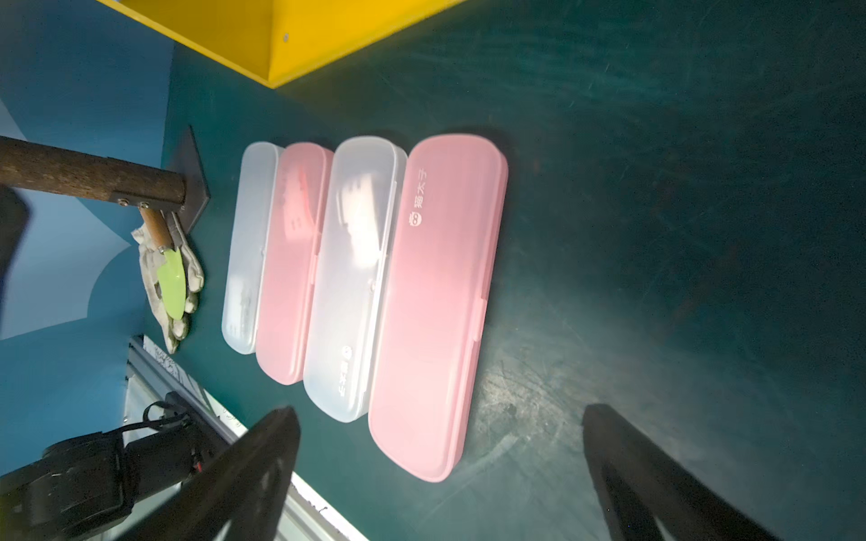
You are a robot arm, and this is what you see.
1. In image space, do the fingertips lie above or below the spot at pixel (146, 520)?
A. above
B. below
A
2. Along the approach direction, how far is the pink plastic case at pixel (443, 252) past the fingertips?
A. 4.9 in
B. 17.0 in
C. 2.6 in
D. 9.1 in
A
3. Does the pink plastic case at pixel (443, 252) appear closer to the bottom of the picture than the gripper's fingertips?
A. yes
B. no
B
